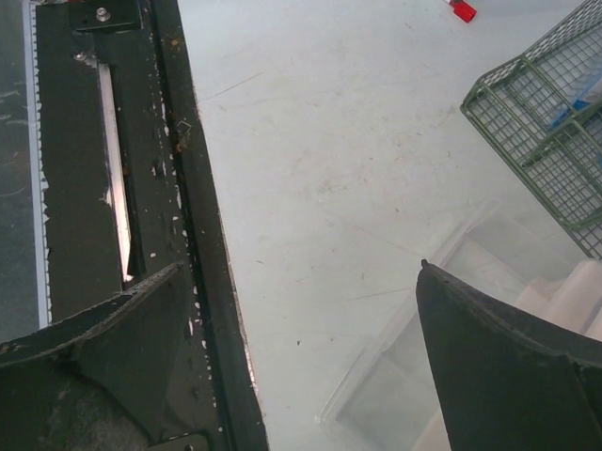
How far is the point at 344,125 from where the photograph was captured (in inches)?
16.72

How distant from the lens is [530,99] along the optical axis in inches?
17.81

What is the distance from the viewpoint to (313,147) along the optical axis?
413 mm

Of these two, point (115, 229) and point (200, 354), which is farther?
point (115, 229)

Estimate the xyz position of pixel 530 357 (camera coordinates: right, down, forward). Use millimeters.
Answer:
(43, 25, 74)

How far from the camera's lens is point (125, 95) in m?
0.415

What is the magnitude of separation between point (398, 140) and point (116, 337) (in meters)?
0.380

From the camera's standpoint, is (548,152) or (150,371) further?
(548,152)

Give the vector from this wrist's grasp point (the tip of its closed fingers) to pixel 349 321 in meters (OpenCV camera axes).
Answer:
(0.042, 0.068, 0.207)

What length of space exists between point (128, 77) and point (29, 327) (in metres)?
0.258

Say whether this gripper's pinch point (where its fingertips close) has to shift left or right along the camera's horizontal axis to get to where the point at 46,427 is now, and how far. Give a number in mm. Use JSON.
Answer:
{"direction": "left", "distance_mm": 43}

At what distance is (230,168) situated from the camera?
0.399m

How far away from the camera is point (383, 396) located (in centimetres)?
33.8

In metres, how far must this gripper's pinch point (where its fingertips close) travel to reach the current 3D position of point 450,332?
0.056

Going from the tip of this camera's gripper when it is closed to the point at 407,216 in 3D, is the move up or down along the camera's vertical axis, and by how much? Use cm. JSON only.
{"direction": "up", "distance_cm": 2.6}

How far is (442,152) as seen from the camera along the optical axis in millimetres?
423

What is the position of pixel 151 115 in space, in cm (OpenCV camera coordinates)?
(-15.0, -11.2, 41.1)

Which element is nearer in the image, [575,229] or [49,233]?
[49,233]

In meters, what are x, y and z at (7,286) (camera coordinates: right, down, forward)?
(-0.246, 0.051, 0.341)

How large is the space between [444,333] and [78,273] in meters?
0.327

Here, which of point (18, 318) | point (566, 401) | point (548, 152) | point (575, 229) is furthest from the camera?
point (548, 152)

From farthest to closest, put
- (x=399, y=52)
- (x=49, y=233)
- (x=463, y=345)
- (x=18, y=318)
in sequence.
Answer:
(x=399, y=52), (x=49, y=233), (x=18, y=318), (x=463, y=345)

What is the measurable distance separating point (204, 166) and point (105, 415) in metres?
0.334

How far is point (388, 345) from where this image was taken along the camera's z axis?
1.156 feet

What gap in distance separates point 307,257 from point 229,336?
97 millimetres

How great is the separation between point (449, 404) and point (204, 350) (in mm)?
259

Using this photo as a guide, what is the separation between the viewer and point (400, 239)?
0.386 meters
